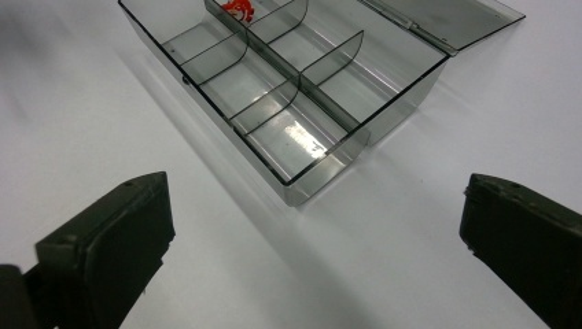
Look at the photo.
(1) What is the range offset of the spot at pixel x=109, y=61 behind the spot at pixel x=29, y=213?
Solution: approximately 57 mm
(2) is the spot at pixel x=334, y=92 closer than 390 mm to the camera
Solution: yes
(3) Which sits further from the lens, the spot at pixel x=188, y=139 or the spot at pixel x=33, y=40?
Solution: the spot at pixel x=33, y=40
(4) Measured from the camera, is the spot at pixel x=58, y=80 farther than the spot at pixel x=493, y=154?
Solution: yes
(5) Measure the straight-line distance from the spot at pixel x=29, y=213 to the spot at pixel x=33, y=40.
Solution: approximately 165 mm
